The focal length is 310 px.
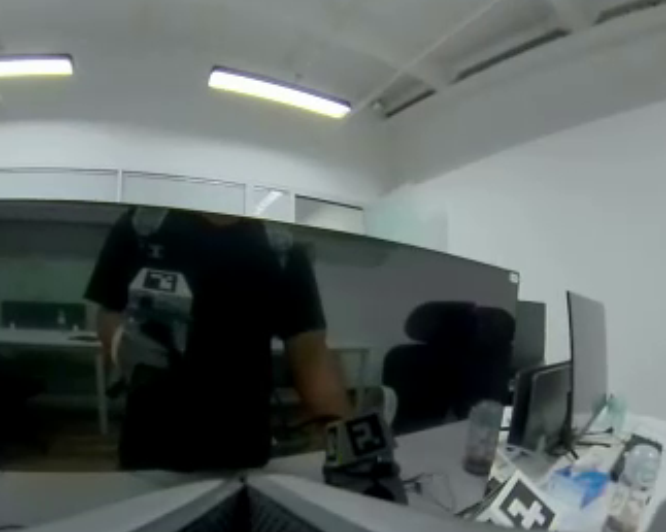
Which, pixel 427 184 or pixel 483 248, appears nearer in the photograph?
pixel 483 248

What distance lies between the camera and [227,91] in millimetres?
2963

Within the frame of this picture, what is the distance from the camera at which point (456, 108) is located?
124.72 inches

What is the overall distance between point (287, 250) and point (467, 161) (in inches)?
126.97

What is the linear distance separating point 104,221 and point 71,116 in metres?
3.139

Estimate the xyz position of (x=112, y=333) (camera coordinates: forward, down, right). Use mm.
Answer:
(173, 42, -149)

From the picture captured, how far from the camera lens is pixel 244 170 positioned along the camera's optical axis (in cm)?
295.4

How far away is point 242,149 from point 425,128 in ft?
6.512

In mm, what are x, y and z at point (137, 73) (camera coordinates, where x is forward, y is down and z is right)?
(2458, -1976, -1706)

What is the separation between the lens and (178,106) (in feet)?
8.716

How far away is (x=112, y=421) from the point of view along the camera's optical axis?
165 millimetres

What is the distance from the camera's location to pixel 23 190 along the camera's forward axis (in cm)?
178.6

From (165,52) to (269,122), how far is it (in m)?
1.263

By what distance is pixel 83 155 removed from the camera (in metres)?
2.117

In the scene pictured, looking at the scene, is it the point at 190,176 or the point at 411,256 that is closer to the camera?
the point at 411,256

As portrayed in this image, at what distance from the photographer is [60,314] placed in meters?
0.153

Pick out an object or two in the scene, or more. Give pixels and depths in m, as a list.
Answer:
- monitor (44, 343): 0.143 m

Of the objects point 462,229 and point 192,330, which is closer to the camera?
point 192,330
